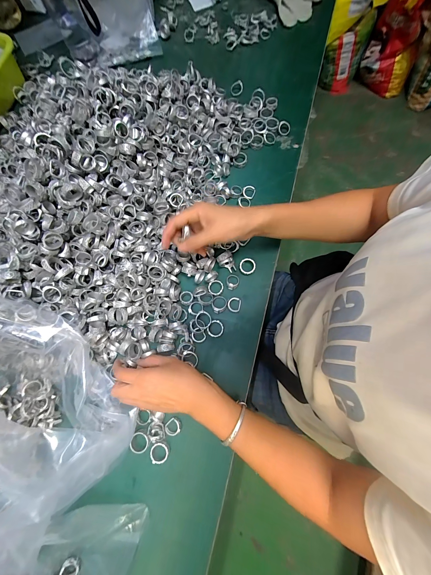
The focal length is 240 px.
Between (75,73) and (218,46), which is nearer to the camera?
(75,73)

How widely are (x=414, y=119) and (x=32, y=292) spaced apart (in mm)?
1890

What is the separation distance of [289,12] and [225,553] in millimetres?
1685

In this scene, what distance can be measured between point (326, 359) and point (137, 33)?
796 mm

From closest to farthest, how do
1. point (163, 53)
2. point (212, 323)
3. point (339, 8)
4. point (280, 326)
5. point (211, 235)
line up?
point (211, 235) → point (212, 323) → point (280, 326) → point (163, 53) → point (339, 8)

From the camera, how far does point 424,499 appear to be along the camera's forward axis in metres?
0.160

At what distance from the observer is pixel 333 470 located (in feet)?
0.946

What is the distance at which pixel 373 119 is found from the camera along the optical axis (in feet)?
4.332

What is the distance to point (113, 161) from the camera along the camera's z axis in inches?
15.08

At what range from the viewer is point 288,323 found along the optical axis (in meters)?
0.472

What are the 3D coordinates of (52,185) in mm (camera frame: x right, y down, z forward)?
(-231, -144, 335)

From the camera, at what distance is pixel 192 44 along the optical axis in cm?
54.7

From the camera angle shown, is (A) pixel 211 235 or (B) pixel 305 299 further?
(B) pixel 305 299

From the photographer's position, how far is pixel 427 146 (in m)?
1.283

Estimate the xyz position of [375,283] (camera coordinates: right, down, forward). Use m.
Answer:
(0.152, -0.004, 0.224)

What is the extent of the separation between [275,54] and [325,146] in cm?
92.6

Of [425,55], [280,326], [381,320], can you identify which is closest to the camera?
[381,320]

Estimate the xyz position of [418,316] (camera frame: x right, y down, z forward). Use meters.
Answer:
(0.165, 0.024, 0.191)

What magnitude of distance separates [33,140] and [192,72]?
1.114ft

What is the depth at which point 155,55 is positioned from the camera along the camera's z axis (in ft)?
1.748

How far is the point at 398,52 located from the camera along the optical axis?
1194 mm

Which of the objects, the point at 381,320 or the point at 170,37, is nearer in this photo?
the point at 381,320

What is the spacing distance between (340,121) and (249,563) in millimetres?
2136
